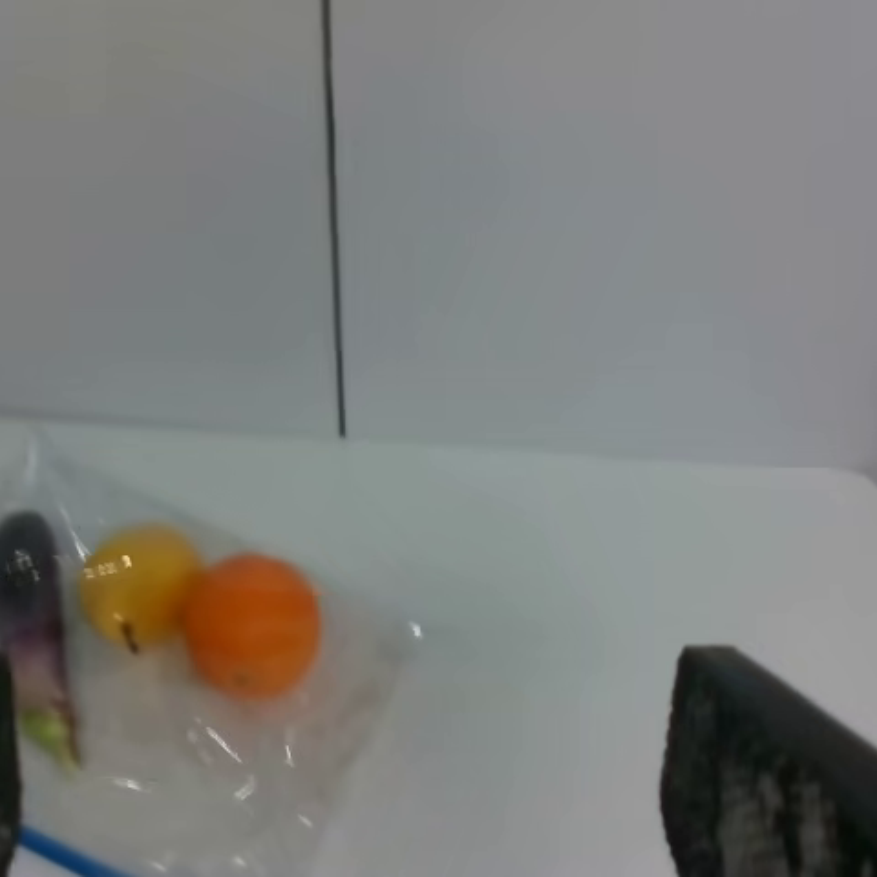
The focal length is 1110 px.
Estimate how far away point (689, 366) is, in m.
0.711
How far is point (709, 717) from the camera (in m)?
0.104
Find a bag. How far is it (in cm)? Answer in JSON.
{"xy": [203, 686], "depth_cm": 63.6}
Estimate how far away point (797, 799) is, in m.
0.089
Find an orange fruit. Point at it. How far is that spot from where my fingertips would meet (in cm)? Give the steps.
Where the fingertips would meet: pixel (330, 716), depth ≈ 12.0 cm
Orange fruit: pixel (253, 607), depth ≈ 59.2 cm
Ahead = object depth - fingertip depth = 59.2 - 12.0 = 47.2 cm
Right of the fingertips ≈ -3.2 cm
Down from the fingertips ≈ 6.0 cm
Distance = √(ahead² + right² + down²) = √(47.2² + (-3.2)² + 6.0²) = 47.7 cm
